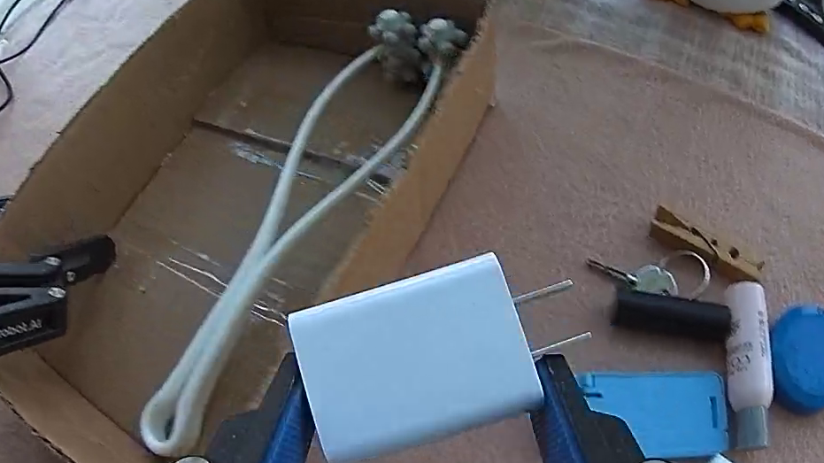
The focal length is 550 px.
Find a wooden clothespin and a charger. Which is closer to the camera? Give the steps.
Wooden clothespin: at (731, 260), depth ≈ 22.1 cm
Charger: at (417, 360), depth ≈ 10.5 cm
Compare the depths: 10.5 < 22.1
Answer: charger
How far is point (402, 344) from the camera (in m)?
0.106
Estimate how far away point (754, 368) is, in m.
0.187
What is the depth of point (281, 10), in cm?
31.6
